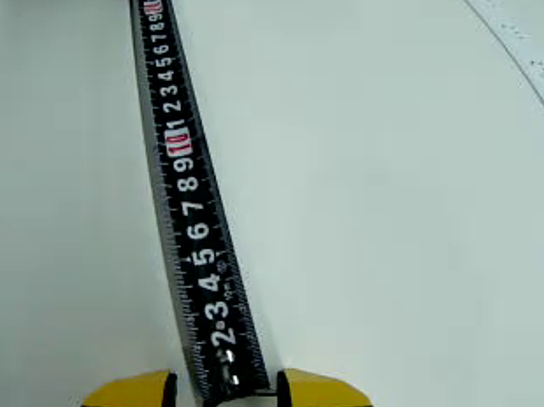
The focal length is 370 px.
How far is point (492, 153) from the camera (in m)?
0.175
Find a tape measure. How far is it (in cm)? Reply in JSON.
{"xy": [206, 278], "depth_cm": 12.9}
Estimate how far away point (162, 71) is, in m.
0.170
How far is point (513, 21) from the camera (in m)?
0.242
